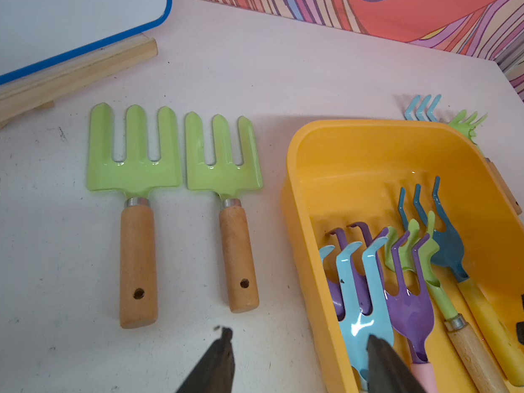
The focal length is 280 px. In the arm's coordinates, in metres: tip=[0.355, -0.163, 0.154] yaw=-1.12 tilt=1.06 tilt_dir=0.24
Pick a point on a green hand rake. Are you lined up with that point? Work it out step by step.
Green hand rake: at (135, 174)
Where the gripper would land if it went straight down: (230, 368)
Error right in the picture ≈ -0.097 m
Error up in the picture ≈ 0.130 m
Picture right, in the arm's axes = (cos(yaw), sin(yaw)) = (cos(-1.12), sin(-1.12)) = (0.436, -0.900)
Picture up, in the arm's axes = (-sin(yaw), cos(yaw)) = (0.900, 0.436)
Move = error right · picture right + error up · picture up = -0.097 · (0.436, -0.900) + 0.130 · (0.900, 0.436) = (0.075, 0.144) m
Target = tip + move = (0.355, -0.163) + (0.075, 0.144) = (0.430, -0.019) m
Length of the move = √(0.075² + 0.144²) = 0.162 m
Lined up (within 0.02 m)? 0.162 ≥ 0.02, so no
